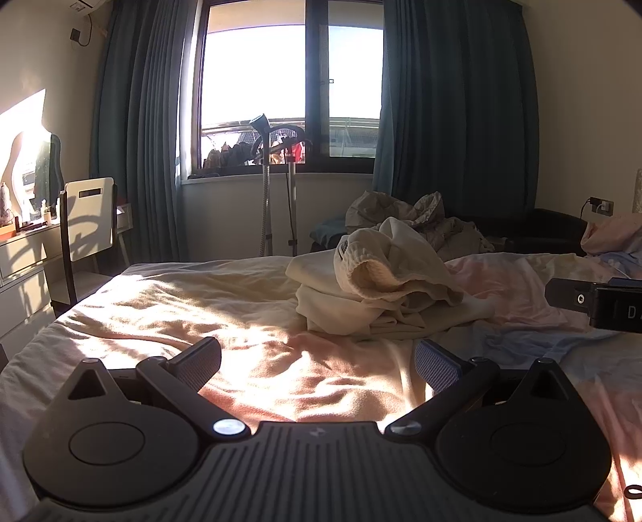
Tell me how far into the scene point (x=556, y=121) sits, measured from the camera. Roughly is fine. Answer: 134 centimeters
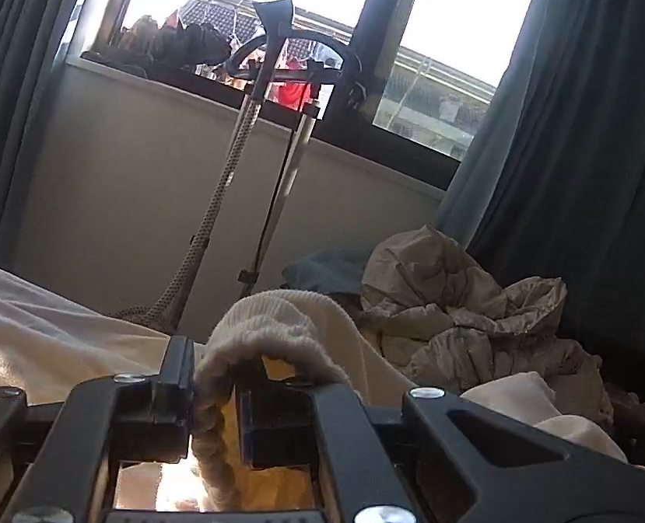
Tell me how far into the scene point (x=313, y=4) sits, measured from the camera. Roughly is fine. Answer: 171 centimeters
